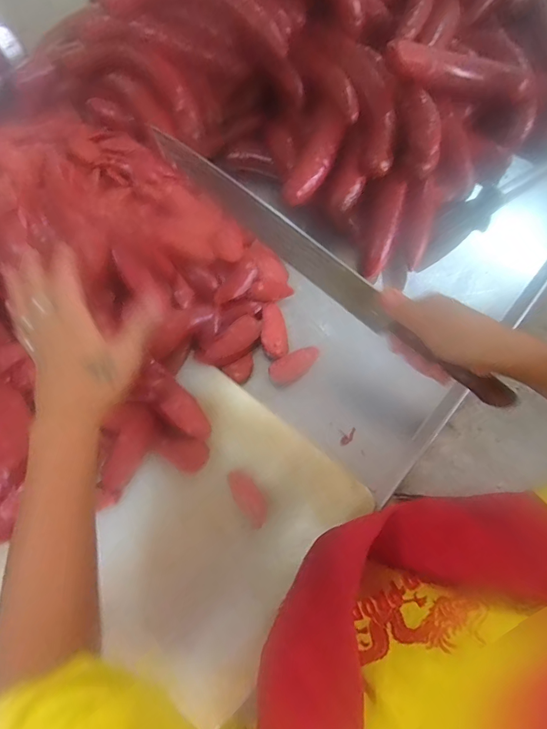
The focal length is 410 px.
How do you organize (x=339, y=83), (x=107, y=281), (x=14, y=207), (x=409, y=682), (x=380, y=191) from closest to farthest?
(x=409, y=682) → (x=14, y=207) → (x=107, y=281) → (x=339, y=83) → (x=380, y=191)

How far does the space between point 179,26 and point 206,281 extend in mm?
358

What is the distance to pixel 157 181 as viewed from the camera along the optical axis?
524mm

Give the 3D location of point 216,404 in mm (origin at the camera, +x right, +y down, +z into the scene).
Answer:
(-66, 46, 470)

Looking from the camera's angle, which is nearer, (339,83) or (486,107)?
(339,83)

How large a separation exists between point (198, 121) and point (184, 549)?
1.777 ft

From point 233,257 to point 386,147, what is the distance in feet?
0.73

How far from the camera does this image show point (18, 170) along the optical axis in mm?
459

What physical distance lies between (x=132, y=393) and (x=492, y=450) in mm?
1329

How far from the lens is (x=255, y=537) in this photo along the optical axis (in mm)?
431

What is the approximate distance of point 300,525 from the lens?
0.44 m

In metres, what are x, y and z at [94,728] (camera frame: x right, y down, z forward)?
(-0.097, 0.197, 0.221)

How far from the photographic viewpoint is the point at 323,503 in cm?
44.6

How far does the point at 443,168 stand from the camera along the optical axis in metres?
0.60

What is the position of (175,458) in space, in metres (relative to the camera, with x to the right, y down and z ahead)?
(-0.107, 0.102, 0.447)

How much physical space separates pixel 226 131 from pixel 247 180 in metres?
0.07

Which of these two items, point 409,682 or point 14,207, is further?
point 14,207

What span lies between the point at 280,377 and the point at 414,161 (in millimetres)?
304

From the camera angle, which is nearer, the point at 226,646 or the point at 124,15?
the point at 226,646

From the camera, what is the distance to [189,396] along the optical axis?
0.46 meters

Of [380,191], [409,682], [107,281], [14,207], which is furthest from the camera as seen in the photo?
[380,191]

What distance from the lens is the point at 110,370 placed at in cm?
32.9

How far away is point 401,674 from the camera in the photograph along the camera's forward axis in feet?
0.64
